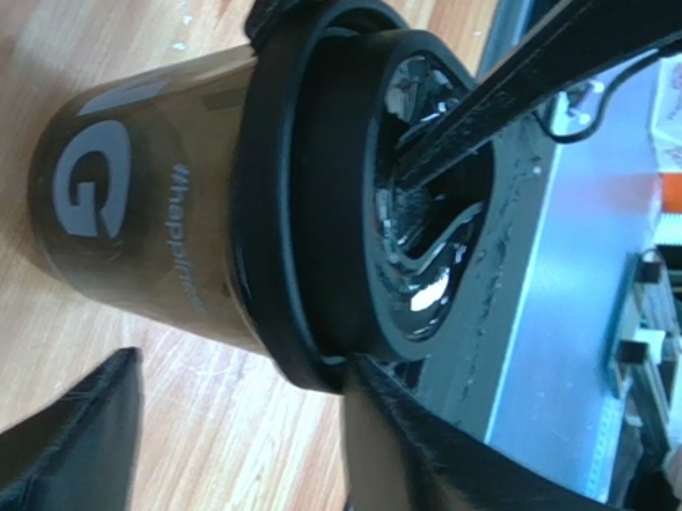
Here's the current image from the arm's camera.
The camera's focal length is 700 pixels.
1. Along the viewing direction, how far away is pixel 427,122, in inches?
6.3
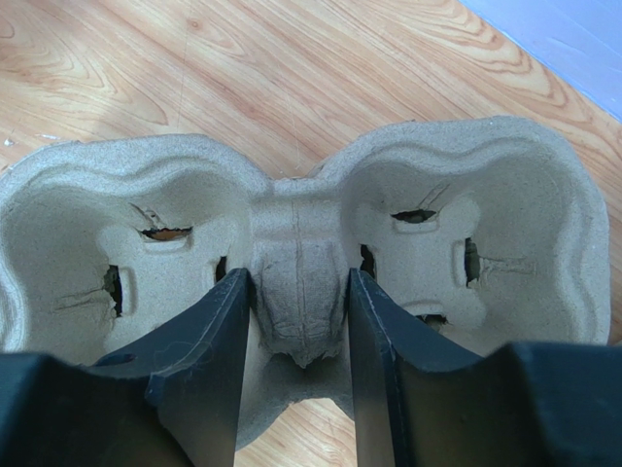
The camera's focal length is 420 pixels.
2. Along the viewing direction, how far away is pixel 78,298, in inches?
6.8
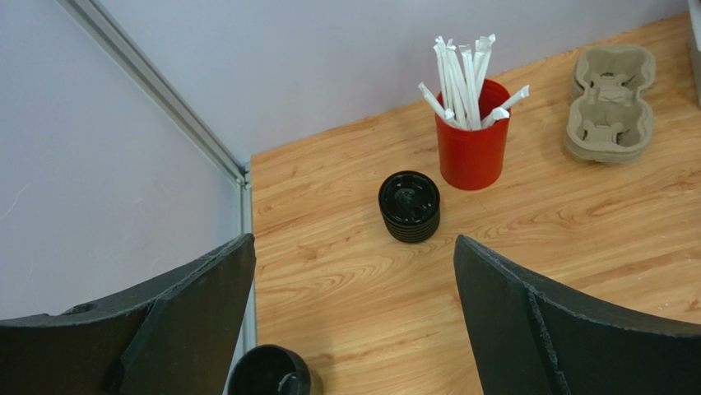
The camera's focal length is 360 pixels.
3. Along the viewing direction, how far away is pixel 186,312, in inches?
3.5
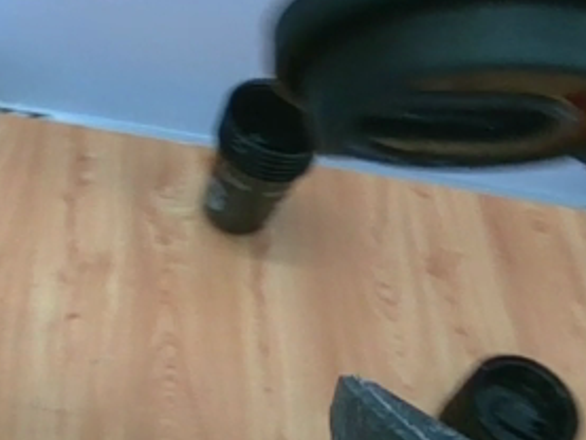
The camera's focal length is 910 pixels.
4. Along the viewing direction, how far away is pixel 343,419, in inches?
5.8
